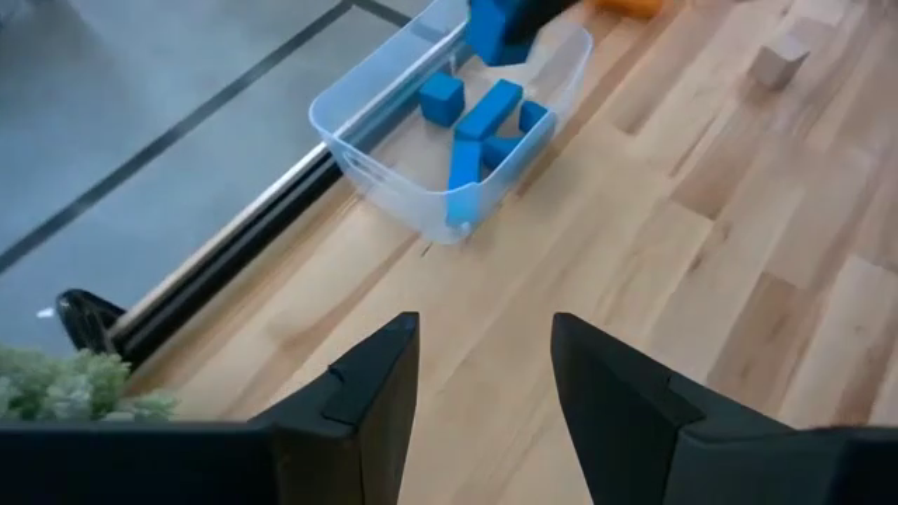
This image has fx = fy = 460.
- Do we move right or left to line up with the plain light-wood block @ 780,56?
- Right.
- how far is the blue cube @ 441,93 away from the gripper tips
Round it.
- 33 cm.
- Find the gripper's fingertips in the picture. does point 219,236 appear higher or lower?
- Higher.
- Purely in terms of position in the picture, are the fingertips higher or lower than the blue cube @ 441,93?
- Lower.
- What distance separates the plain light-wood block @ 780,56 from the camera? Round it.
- 39 cm.
